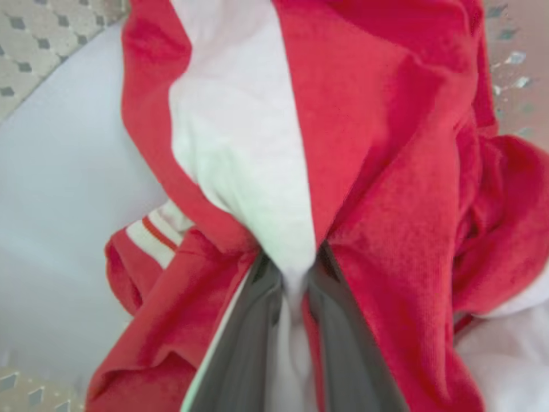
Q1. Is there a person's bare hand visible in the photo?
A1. No, there is no bare hand in view.

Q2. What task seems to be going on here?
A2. A gripper seems to be picking up or handling a piece of clothing or cloth.

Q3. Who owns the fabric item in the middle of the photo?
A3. I can't tell from the photo who owns it.

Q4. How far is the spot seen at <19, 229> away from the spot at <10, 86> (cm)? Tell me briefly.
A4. Looks like 6 cm.

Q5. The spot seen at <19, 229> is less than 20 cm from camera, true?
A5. Yes

